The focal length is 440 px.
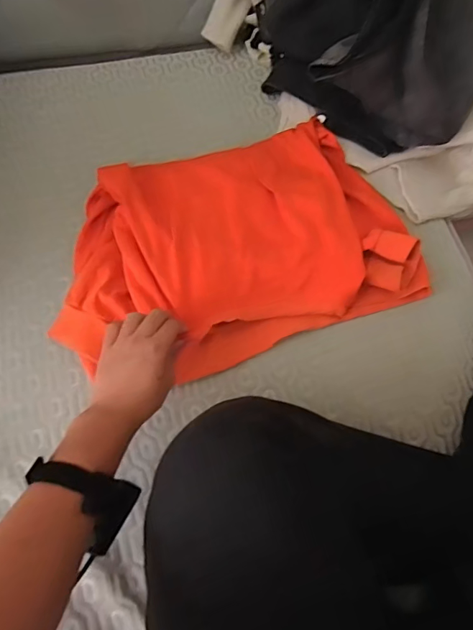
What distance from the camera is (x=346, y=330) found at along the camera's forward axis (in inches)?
22.14

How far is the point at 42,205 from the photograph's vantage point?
693mm

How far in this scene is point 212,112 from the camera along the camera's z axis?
76.2 centimetres

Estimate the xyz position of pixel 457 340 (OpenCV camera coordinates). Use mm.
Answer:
(303, 33, 557)

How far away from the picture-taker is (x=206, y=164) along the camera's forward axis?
25.53 inches

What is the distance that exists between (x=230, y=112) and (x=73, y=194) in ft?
0.956

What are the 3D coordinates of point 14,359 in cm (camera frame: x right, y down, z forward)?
(-26.7, 5.3, 59.8)

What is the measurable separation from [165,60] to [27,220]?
397mm

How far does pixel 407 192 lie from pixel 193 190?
0.317m

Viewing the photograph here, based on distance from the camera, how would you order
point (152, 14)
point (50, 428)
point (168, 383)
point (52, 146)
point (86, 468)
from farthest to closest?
point (152, 14) → point (52, 146) → point (50, 428) → point (168, 383) → point (86, 468)

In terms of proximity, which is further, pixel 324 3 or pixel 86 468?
pixel 324 3

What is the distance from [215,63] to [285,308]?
51.8 centimetres

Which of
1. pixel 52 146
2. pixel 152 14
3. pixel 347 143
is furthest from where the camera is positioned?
pixel 152 14

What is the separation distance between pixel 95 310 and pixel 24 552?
0.939 feet

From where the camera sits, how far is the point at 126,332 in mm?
504

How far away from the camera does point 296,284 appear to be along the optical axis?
0.578 metres

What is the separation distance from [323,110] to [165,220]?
30.6 cm

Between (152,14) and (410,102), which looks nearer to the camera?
(410,102)

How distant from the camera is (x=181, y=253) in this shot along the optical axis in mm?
600

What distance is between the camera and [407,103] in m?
0.582

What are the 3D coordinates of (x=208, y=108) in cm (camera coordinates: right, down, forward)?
(-4.2, -35.9, 76.6)

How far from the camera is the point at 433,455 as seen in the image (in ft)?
1.685

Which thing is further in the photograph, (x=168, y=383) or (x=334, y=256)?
(x=334, y=256)
